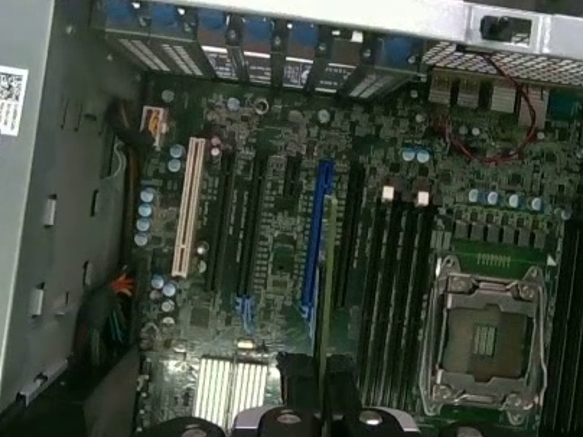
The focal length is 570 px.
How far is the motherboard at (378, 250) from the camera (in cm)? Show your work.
Physical size ~ 27.6 cm
Endpoints: (132, 249), (562, 252)
Apparent size = sqrt((562 - 132)**2 + (252 - 249)**2) = 430 px
Depth = focal length * physical size / apparent size = 570 * 27.6 / 430 = 36.6 cm
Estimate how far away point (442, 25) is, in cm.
21.6
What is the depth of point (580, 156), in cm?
36.8
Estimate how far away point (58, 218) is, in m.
0.25
